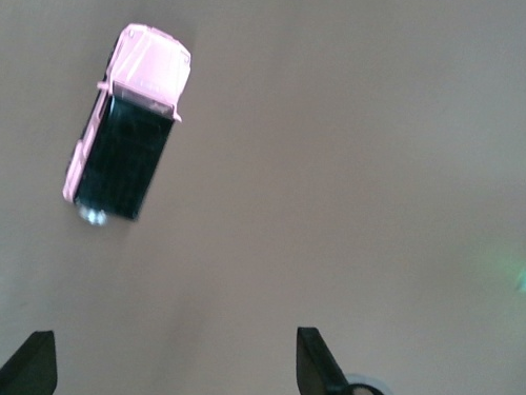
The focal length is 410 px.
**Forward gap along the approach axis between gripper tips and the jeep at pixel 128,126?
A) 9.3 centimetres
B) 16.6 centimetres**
A

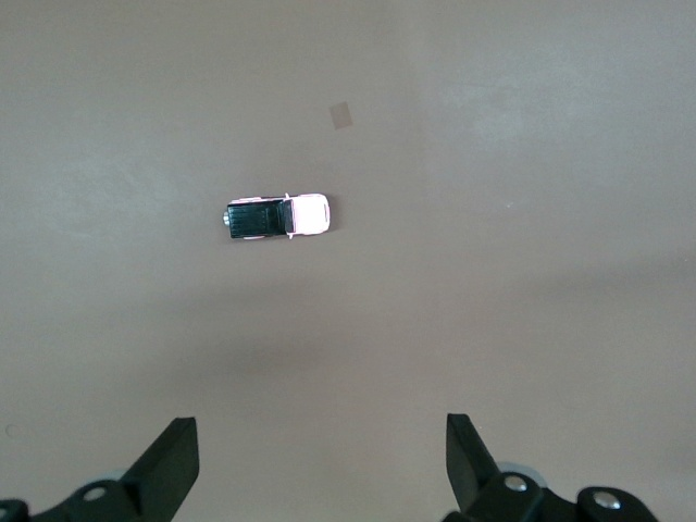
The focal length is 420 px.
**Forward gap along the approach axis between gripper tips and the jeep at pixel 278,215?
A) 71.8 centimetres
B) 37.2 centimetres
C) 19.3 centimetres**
B

